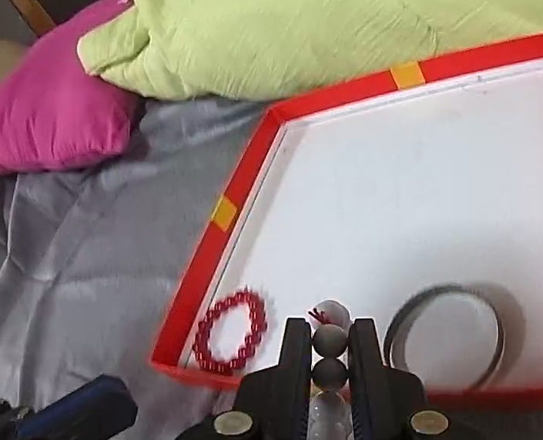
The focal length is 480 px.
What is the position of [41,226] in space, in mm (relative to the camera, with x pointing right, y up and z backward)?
(-370, -12, -698)

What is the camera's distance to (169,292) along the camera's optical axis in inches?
15.75

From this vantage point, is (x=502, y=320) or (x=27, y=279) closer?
(x=502, y=320)

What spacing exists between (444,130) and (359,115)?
9.3cm

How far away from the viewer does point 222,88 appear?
1.618 ft

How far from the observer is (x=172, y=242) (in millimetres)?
454

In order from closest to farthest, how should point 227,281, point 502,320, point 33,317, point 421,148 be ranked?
point 502,320
point 421,148
point 227,281
point 33,317

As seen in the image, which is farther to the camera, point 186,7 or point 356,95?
point 186,7

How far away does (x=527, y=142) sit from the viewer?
269 mm

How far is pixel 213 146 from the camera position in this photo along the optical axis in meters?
0.562

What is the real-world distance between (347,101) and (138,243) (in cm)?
26.2

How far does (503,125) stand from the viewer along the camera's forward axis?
0.290m

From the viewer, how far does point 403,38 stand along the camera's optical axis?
367 mm

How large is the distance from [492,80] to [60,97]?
59.3cm

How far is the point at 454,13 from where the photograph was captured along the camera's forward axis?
0.330m

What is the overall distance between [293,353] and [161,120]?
58.8 centimetres

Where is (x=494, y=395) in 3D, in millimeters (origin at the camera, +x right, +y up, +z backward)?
(89, -73, -168)

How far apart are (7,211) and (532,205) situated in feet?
2.637

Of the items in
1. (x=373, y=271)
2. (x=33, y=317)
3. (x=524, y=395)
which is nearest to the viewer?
(x=524, y=395)

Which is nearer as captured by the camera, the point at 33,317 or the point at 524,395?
the point at 524,395

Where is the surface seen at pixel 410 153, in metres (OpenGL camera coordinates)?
(0.099, 0.048, -0.327)

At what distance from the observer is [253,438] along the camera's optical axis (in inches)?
3.11

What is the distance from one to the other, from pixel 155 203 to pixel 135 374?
0.237 m
